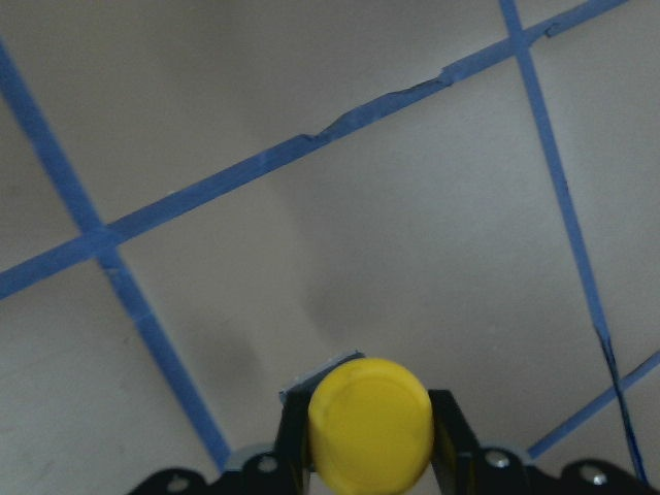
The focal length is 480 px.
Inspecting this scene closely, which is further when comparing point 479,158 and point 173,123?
point 479,158

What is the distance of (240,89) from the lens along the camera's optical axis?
0.719 ft

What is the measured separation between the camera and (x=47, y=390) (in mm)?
210

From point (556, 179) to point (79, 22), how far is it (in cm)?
25.9

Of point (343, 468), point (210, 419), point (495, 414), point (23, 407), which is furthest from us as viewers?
point (495, 414)

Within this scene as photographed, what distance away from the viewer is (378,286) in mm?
255

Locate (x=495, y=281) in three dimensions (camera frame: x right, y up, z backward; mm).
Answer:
(93, -21, -279)

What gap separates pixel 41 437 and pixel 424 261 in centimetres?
20.2

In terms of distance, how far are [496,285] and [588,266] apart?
7.1cm

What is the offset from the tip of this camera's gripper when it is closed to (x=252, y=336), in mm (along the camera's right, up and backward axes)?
(-52, 14, -77)

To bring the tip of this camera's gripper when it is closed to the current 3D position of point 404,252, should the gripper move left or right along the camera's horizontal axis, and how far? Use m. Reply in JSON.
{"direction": "right", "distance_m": 0.026}

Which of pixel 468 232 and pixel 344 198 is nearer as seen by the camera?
pixel 344 198

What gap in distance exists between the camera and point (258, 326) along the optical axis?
237mm

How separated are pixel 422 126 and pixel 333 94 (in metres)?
0.051

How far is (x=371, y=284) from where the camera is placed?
0.832ft

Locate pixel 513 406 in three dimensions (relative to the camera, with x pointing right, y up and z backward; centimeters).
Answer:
(11.0, -10.1, -29.7)

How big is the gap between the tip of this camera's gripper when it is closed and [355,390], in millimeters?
21

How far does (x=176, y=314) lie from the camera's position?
224mm

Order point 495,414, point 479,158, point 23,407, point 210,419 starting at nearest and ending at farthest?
point 23,407 → point 210,419 → point 479,158 → point 495,414

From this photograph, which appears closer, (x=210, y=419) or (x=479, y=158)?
(x=210, y=419)

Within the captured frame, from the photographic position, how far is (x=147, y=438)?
0.227 meters

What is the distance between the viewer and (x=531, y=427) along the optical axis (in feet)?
0.998

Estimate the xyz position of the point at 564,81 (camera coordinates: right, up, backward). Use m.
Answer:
(0.133, 0.095, -0.277)

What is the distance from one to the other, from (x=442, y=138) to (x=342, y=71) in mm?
65

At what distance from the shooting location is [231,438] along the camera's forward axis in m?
0.240

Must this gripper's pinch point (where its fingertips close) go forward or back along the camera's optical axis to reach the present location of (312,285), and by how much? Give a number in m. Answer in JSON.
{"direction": "forward", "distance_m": 0.083}

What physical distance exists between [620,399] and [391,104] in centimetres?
25.9
